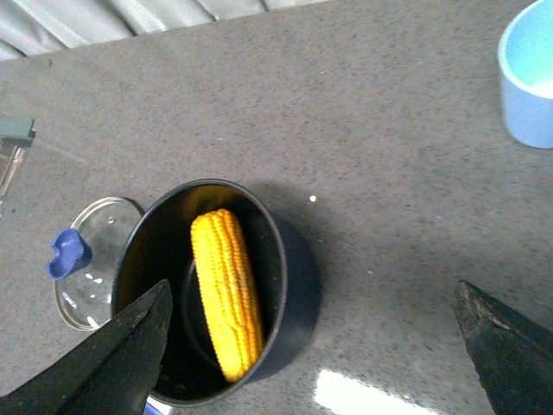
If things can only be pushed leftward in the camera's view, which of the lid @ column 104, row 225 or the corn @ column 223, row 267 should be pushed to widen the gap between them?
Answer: the lid
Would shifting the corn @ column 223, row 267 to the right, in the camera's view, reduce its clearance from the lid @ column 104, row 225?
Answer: no
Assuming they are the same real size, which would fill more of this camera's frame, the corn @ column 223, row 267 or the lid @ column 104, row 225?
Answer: the corn
